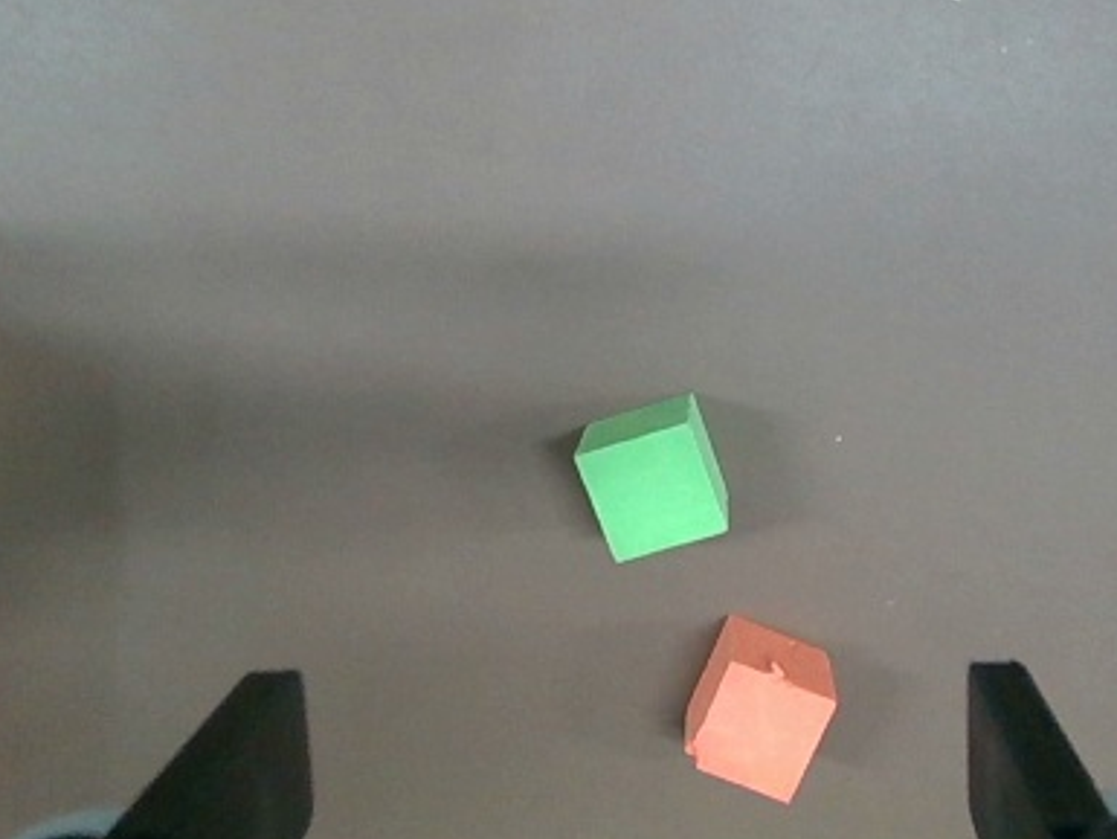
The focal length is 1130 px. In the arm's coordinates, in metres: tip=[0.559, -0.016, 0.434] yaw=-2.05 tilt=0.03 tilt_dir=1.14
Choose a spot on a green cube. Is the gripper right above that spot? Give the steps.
Green cube: at (645, 463)
Spot straight below the gripper: (712, 286)
Error right in the image: about -0.032 m
Error up in the image: about -0.080 m
Image right, in the arm's axes = (cos(yaw), sin(yaw)) = (cos(-2.05), sin(-2.05)) = (-0.461, -0.887)
Image up, in the arm's axes = (-sin(yaw), cos(yaw)) = (0.887, -0.461)
Move = error right * image right + error up * image up = -0.032 * (-0.461, -0.887) + (-0.080) * (0.887, -0.461) = (-0.056, 0.065) m
Goal = tip + move = (0.559, -0.016) + (-0.056, 0.065) = (0.503, 0.049) m
Length of the move = sqrt((-0.056)^2 + 0.065^2) = 0.086 m
Lined up (within 0.02 m)? 0.086 >= 0.02, so no
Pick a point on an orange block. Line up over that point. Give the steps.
Orange block: at (761, 704)
Spot straight below the gripper: (712, 286)
Error right in the image: about 0.025 m
Error up in the image: about -0.207 m
Image right, in the arm's axes = (cos(yaw), sin(yaw)) = (cos(-2.05), sin(-2.05)) = (-0.461, -0.887)
Image up, in the arm's axes = (-sin(yaw), cos(yaw)) = (0.887, -0.461)
Move = error right * image right + error up * image up = 0.025 * (-0.461, -0.887) + (-0.207) * (0.887, -0.461) = (-0.195, 0.073) m
Goal = tip + move = (0.559, -0.016) + (-0.195, 0.073) = (0.364, 0.057) m
Length of the move = sqrt((-0.195)^2 + 0.073^2) = 0.208 m
Lined up already (within 0.02 m)? 0.208 >= 0.02, so no
